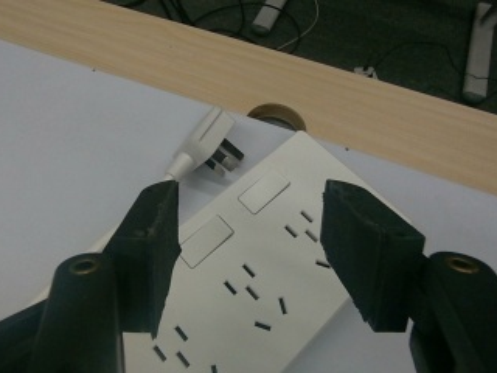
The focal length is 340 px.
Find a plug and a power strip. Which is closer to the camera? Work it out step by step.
Plug: at (205, 148), depth ≈ 19.3 cm
Power strip: at (258, 292), depth ≈ 16.5 cm
Compare the depths: 16.5 < 19.3
Answer: power strip
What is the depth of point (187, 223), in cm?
18.0
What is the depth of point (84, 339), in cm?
5.1
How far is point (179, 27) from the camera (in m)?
0.32
